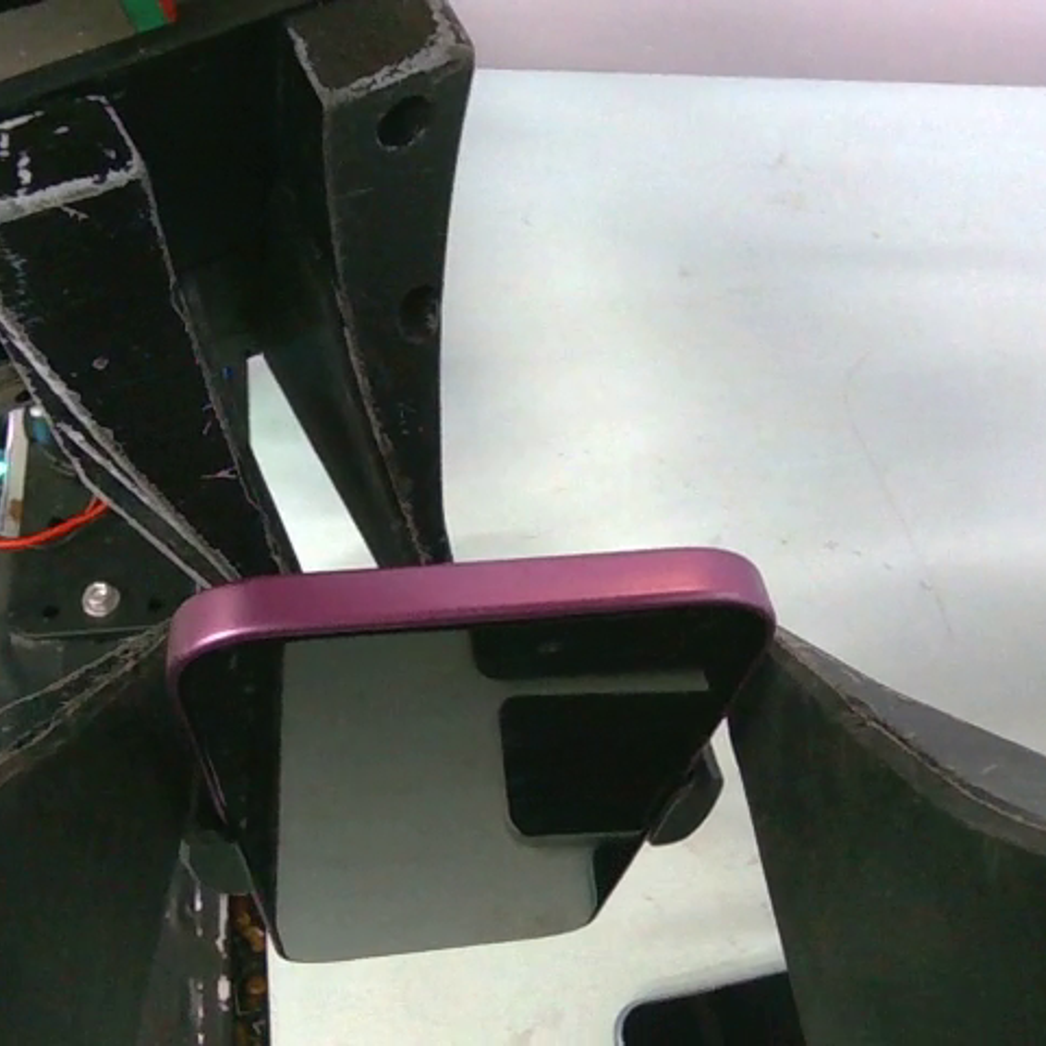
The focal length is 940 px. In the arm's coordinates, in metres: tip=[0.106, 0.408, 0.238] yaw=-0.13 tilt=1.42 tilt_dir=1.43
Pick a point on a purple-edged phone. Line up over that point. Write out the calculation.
Purple-edged phone: at (456, 713)
Where the gripper would land: (397, 890)
Offset right in the picture ≈ -0.004 m
Offset up in the picture ≈ -0.022 m (as if seen from straight overhead; perspective puts the point's pixel above the landing spot)
Picture right, in the arm's axes = (cos(yaw), sin(yaw)) = (cos(-0.13), sin(-0.13)) = (0.992, -0.130)
Picture up, in the arm's axes = (-sin(yaw), cos(yaw)) = (0.130, 0.992)
Move = offset right * picture right + offset up * picture up = -0.004 * (0.992, -0.130) + (-0.022) * (0.130, 0.992) = (-0.007, -0.021) m
Target = tip + move = (0.106, 0.408) + (-0.007, -0.021) = (0.099, 0.387) m
Length of the move = sqrt((-0.007)^2 + (-0.021)^2) = 0.022 m
Lined up already (within 0.02 m)? 0.022 >= 0.02, so no
